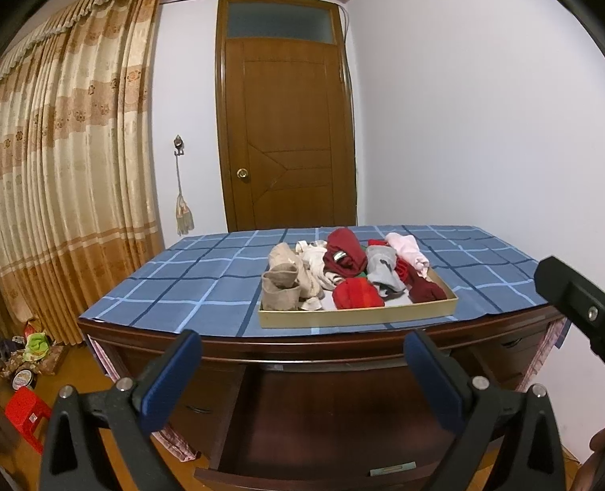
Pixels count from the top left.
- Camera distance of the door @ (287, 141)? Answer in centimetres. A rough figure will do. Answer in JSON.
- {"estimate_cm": 148}
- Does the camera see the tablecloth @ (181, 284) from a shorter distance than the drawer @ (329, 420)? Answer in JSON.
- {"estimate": false}
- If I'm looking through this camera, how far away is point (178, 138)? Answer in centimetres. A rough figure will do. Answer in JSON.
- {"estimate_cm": 124}
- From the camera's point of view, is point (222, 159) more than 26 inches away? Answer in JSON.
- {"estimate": true}
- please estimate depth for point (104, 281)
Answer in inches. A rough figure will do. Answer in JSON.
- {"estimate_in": 47}
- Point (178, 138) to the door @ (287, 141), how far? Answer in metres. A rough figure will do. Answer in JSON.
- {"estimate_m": 0.68}
